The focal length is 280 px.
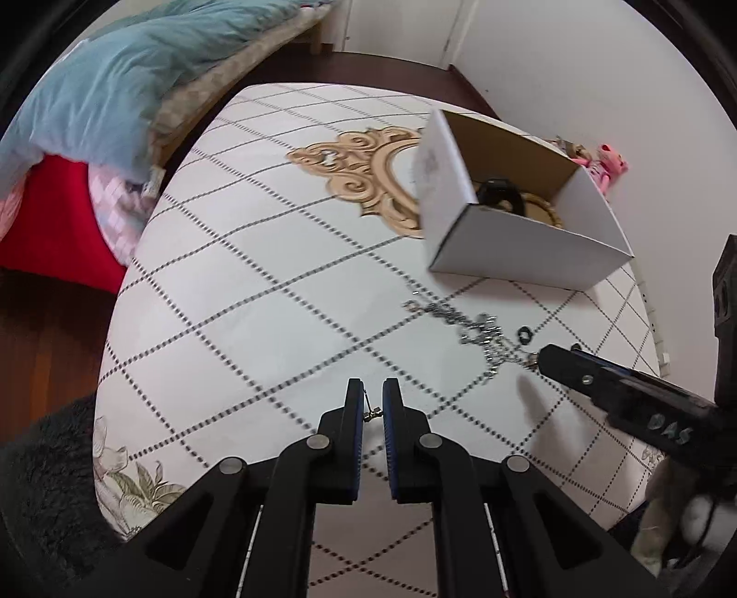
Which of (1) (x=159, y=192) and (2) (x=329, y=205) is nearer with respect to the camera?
(2) (x=329, y=205)

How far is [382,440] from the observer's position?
5.77 inches

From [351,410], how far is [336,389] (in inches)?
2.38

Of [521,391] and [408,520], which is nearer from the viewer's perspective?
[408,520]

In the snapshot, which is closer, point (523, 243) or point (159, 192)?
point (523, 243)

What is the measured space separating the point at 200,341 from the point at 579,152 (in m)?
1.13

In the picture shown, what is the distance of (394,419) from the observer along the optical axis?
87 mm

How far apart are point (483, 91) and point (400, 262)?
6.094ft

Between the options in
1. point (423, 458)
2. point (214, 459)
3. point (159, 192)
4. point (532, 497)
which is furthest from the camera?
point (159, 192)

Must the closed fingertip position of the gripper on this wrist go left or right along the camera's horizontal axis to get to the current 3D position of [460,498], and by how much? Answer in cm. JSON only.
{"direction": "right", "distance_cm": 2.1}

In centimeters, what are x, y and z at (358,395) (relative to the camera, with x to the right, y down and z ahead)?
(-0.5, 3.2, 10.6)

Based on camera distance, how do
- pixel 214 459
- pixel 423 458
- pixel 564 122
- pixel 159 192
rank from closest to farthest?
pixel 423 458 → pixel 214 459 → pixel 159 192 → pixel 564 122

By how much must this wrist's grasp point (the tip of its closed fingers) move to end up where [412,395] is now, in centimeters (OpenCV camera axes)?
(2.5, 1.4, 2.9)

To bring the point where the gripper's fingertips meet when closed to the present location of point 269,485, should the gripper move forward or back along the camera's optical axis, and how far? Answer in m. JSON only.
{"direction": "back", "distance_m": 0.075}

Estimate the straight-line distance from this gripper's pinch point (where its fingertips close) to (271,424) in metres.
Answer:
0.06

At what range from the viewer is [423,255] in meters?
0.20

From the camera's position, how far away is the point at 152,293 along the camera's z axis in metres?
0.15

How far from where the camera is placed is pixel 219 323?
0.510 feet

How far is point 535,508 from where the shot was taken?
0.04 meters

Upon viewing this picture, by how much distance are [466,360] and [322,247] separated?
12.3cm

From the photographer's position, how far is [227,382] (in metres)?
0.14

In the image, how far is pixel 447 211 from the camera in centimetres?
15.7

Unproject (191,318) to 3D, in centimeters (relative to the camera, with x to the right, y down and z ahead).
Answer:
(-11.3, 0.3, 15.3)

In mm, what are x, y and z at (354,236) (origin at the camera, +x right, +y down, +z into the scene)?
(-11, -54, 197)

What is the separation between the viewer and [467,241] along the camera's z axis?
0.528 feet

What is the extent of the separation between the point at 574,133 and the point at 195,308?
122.7 cm

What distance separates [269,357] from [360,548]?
12.4 cm
